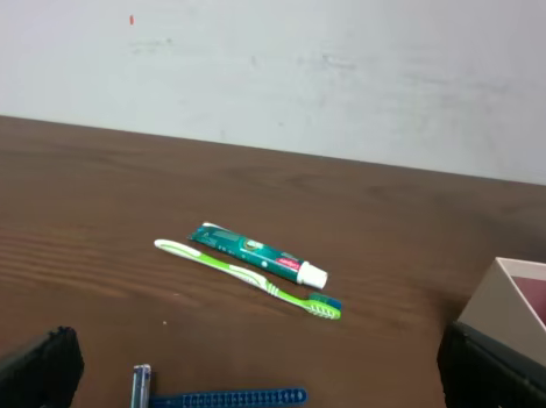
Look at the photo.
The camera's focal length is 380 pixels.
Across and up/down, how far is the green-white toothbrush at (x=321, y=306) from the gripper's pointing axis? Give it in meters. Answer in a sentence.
Move 0.061 m to the right and 0.144 m down.

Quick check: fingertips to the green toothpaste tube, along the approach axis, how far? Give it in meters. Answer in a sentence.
I'd say 0.224 m.

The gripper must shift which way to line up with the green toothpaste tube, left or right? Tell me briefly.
My answer: right.

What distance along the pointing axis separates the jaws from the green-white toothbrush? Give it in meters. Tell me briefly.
0.183 m forward.

